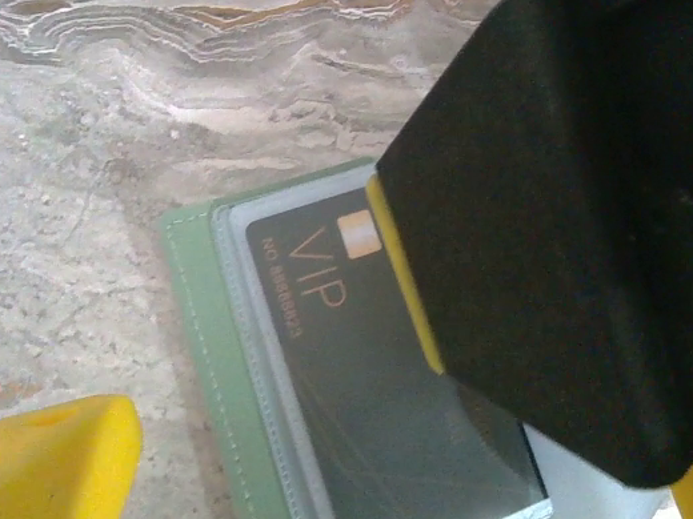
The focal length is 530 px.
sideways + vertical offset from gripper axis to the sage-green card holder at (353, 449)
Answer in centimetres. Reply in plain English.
Jog 1.0 cm to the left and 2.6 cm down.

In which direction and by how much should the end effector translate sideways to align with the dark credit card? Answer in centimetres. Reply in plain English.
Around 0.6 cm to the right.

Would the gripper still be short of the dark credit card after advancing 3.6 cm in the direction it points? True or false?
false

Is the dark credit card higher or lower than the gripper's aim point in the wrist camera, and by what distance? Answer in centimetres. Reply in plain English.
It's 2.9 cm down.

